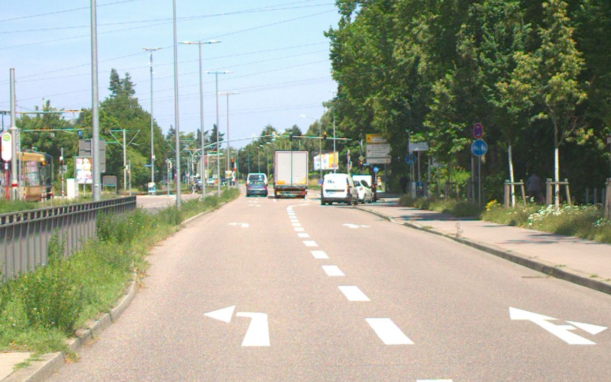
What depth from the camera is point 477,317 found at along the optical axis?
1987 centimetres

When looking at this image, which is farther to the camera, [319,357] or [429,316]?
[429,316]

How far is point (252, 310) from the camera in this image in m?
20.4

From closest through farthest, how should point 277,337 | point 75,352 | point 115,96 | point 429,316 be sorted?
point 75,352
point 277,337
point 429,316
point 115,96

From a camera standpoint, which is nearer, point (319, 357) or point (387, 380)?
point (387, 380)

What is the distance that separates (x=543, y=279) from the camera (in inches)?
1084

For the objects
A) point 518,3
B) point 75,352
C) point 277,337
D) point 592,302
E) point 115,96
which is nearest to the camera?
point 75,352

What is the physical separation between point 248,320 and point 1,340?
4720 mm

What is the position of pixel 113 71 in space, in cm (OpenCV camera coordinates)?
(-434, -270, 4179)

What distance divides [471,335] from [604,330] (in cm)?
145

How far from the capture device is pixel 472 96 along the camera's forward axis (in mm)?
70289

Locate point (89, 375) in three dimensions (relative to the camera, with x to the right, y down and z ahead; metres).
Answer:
(-1.62, 1.37, 13.80)

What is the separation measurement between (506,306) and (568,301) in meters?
1.31

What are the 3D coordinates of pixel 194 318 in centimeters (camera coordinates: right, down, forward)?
(-118, 134, 1962)

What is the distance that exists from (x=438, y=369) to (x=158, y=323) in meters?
5.03

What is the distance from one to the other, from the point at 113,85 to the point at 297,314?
2251 cm

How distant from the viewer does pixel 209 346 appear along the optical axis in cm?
1631

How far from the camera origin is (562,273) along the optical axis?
2918 centimetres

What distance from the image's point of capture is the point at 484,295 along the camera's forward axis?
23797mm

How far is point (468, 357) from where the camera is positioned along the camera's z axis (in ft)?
50.3

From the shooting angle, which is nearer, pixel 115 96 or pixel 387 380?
pixel 387 380

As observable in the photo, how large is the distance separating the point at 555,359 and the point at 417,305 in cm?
622

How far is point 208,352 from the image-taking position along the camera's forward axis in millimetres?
15765
